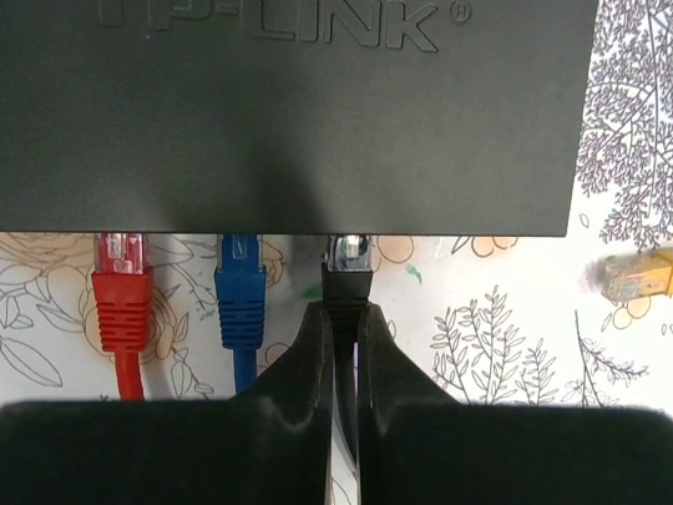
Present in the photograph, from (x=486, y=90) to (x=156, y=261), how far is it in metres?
0.101

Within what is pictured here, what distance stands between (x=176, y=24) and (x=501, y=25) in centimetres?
7.4

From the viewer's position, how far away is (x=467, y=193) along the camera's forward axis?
0.404ft

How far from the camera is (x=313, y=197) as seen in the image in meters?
0.116

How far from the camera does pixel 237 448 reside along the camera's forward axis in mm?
34

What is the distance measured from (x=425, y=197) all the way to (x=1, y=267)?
0.383 feet

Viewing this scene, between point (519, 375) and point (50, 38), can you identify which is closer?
point (50, 38)

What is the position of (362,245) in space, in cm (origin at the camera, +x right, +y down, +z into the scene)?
(0.7, -0.2, 12.9)

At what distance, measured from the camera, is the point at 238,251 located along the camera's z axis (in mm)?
125

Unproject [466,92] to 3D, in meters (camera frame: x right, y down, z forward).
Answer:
(0.032, -0.039, 0.117)

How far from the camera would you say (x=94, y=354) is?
14.6 centimetres

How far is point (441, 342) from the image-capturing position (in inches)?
6.41

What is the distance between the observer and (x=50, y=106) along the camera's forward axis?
0.102 metres

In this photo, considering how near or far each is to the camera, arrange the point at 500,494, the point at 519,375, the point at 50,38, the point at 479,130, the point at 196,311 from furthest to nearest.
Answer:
the point at 519,375
the point at 196,311
the point at 479,130
the point at 50,38
the point at 500,494

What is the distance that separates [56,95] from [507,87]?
10.1 centimetres

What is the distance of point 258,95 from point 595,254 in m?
0.124

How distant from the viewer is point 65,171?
0.347 ft

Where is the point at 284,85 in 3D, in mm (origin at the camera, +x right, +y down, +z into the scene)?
(-11, -37, 109)

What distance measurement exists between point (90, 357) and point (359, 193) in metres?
0.095

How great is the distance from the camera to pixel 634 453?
0.031 metres

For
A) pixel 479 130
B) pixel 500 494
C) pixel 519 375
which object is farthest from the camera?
pixel 519 375

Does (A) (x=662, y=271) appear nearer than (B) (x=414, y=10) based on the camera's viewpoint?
No

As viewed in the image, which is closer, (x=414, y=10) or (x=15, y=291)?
(x=414, y=10)
